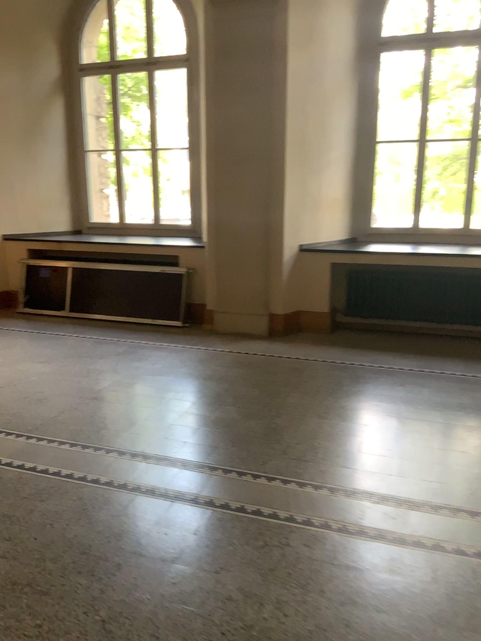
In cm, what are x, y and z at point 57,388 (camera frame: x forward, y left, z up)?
(406, 138, -57)

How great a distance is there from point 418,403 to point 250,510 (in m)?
1.78

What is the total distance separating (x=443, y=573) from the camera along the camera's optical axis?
2.11 metres

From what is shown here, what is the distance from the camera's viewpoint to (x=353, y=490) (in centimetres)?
269

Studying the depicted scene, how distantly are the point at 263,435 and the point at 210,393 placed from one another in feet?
2.64

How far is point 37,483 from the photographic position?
2.75 m

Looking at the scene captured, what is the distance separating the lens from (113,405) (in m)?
3.75

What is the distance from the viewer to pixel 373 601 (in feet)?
6.48

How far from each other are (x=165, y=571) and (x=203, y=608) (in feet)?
0.81

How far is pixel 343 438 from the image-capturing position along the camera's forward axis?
327cm

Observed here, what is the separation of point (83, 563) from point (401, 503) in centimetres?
148

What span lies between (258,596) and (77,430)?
1766mm

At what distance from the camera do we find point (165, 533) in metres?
2.35

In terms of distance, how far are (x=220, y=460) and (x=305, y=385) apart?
1342 millimetres

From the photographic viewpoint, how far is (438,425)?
3422mm

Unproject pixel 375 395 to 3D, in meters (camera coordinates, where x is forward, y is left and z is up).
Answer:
(3.94, -1.00, -0.61)

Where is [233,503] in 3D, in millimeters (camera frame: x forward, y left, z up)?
(2582, 31, -916)

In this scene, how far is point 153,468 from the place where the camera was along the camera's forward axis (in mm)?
2906
